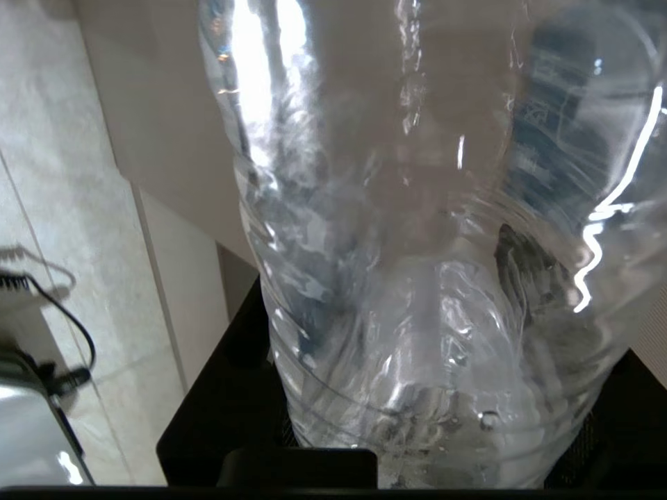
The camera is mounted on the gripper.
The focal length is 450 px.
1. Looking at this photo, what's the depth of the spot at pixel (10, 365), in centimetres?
51.6 cm.
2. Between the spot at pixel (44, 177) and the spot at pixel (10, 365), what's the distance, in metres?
0.265 m.
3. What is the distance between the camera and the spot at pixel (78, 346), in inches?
30.7 in.
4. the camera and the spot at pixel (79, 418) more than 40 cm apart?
Yep.
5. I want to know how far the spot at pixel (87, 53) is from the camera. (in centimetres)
60.4 cm.
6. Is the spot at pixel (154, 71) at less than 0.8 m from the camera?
Yep.
